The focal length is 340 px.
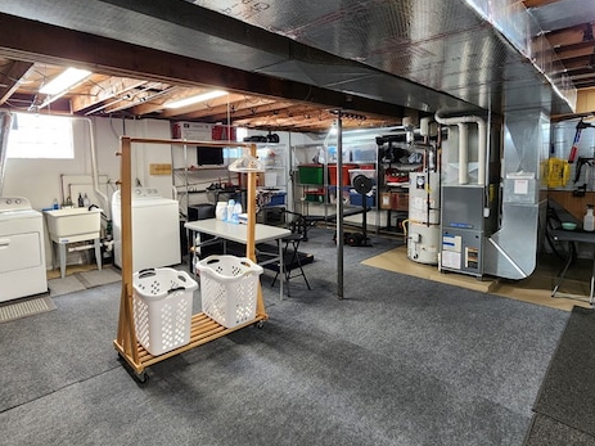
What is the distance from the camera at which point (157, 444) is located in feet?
6.07

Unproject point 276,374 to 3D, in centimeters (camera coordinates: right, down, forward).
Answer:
(-16, 105, 247)

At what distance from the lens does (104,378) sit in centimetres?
238

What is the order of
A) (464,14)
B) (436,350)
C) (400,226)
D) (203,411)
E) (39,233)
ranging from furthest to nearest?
(400,226), (39,233), (436,350), (203,411), (464,14)

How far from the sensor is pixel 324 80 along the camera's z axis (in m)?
2.44

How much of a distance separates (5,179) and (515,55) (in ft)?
18.1

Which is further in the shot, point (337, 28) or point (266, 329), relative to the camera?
point (266, 329)

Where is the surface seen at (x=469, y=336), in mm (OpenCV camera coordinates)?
(1440, 941, 3081)

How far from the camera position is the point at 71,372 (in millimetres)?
2433

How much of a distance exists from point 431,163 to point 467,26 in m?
3.64

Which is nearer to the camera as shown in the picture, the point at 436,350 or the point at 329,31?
the point at 329,31

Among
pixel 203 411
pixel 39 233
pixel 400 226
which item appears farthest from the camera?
pixel 400 226

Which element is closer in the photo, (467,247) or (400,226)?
(467,247)

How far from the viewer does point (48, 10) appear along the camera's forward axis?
1173mm

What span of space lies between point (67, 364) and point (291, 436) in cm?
179

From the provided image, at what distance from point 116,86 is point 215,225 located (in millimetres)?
1881

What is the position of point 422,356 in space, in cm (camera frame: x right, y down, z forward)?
(93, 100, 275)

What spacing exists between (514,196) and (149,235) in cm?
455

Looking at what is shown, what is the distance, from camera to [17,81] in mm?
2680

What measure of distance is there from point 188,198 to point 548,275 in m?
5.51

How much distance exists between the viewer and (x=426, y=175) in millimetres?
4869

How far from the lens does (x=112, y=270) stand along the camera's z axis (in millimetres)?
4767

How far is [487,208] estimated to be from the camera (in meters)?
4.15
